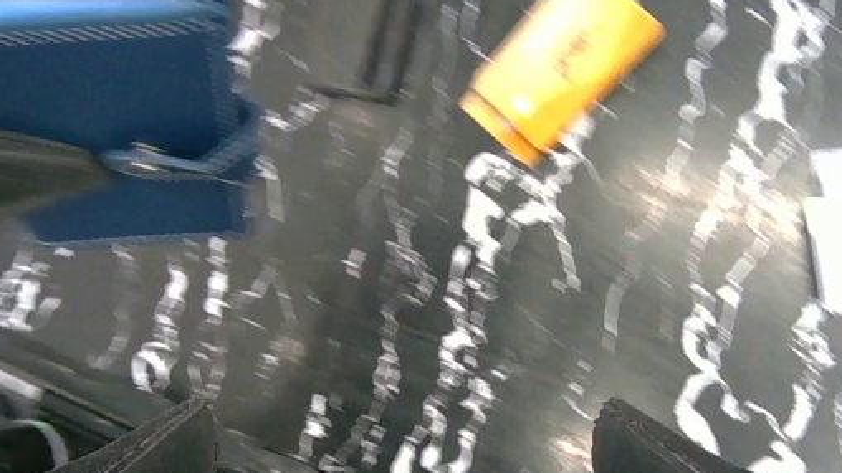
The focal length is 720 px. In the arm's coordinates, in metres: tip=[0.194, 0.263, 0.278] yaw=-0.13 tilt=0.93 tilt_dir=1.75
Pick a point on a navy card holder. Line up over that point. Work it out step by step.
Navy card holder: at (66, 52)
Going straight down, the gripper lands at: (584, 351)
Gap right in the image ≈ -0.073 m
Gap up in the image ≈ 0.079 m
Image right, in the arm's axes = (cos(yaw), sin(yaw)) = (cos(-0.13), sin(-0.13)) = (0.992, -0.130)
Image up, in the arm's axes = (-sin(yaw), cos(yaw)) = (0.130, 0.992)
Move = gap right · image right + gap up · image up = -0.073 · (0.992, -0.130) + 0.079 · (0.130, 0.992) = (-0.062, 0.088) m
New position = tip + move = (0.194, 0.263) + (-0.062, 0.088) = (0.132, 0.351) m
Length of the move = √((-0.062)² + 0.088²) = 0.108 m
Lined up before the move (within 0.02 m)? 0.108 ≥ 0.02, so no
